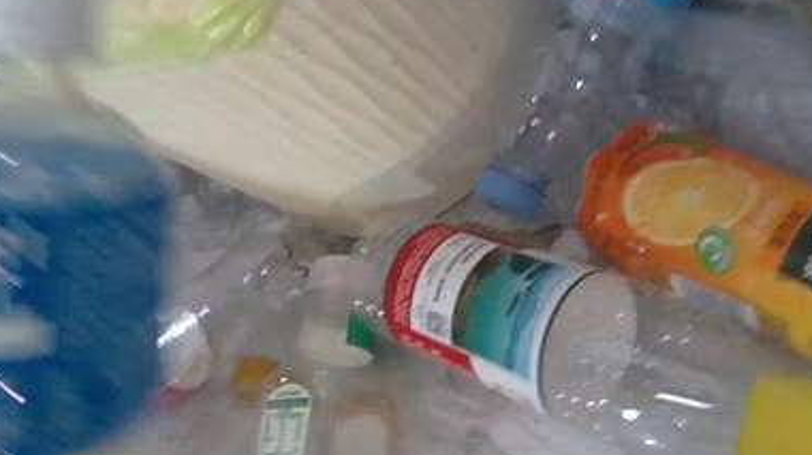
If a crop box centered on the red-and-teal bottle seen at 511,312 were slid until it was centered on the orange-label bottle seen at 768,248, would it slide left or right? Right.
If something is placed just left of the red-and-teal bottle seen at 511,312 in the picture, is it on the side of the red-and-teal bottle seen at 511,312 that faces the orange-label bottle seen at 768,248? No.
